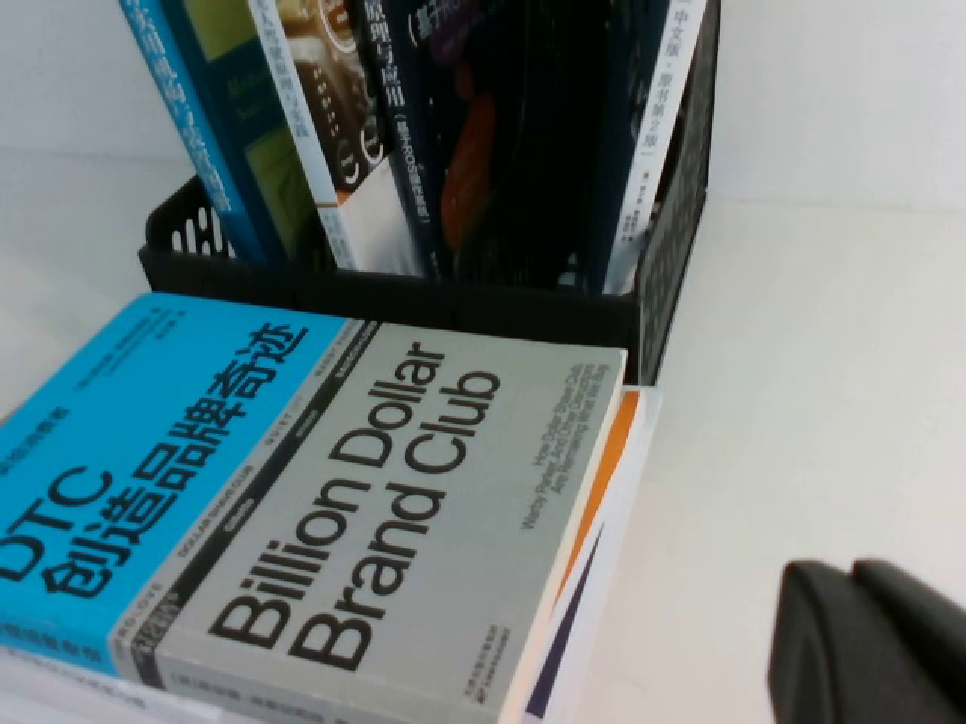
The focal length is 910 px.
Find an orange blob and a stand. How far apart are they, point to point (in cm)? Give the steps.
Orange blob: at (476, 144), depth ≈ 52.2 cm
Stand: at (379, 294), depth ≈ 40.1 cm
Gap across the image ≈ 10.6 cm
Depth gap = 52.2 - 40.1 = 12.1 cm
Distance = sqrt(gap across the image^2 + depth gap^2) = sqrt(10.6^2 + 12.1^2) = 16.1 cm
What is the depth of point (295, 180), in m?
0.478
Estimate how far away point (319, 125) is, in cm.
41.0
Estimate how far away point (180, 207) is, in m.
0.459
